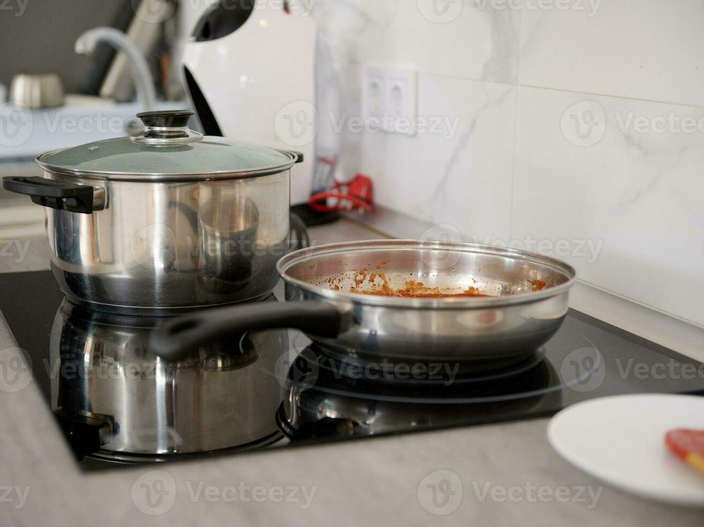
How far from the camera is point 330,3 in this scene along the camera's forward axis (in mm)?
1330

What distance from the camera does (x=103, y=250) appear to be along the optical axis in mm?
729

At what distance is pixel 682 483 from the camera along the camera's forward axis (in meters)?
0.42

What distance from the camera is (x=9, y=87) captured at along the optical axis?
2.08 m

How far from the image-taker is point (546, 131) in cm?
85

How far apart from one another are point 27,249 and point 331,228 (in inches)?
17.6

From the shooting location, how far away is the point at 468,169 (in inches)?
39.6

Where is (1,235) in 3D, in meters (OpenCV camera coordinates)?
(-0.53, -0.04, 1.17)

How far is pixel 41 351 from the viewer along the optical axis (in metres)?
0.69

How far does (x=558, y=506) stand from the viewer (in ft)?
1.49

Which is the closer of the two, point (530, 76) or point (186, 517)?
point (186, 517)

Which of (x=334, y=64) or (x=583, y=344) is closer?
(x=583, y=344)

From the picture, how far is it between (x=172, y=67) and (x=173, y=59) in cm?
2

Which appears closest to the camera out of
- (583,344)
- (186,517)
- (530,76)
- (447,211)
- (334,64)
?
(186,517)

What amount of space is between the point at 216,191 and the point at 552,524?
44 cm

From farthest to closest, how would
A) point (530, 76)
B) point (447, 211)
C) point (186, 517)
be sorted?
point (447, 211) → point (530, 76) → point (186, 517)

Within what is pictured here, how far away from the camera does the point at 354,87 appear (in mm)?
1274

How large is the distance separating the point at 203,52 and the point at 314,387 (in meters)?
0.71

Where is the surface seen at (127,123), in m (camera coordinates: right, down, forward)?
(-0.57, -0.35, 1.94)

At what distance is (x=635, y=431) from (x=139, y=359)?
41cm

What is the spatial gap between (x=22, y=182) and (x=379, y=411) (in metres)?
0.42

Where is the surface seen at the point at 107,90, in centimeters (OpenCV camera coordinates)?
(-68, -48, 213)

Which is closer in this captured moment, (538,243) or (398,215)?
(538,243)
